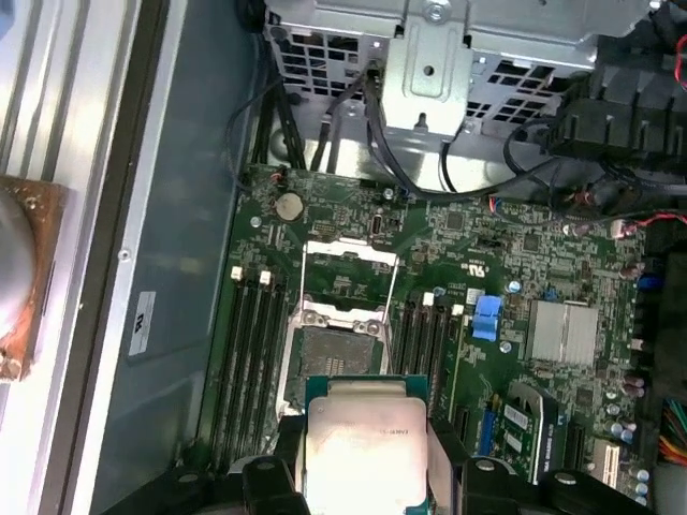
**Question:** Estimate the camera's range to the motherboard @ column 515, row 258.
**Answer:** Around 31.3 centimeters

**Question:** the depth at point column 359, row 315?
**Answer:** Around 30.2 centimeters

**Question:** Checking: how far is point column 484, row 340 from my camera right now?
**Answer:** Around 30.8 centimeters

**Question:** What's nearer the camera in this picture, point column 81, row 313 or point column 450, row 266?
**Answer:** Point column 81, row 313

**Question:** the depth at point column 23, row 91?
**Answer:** Around 34.9 centimeters

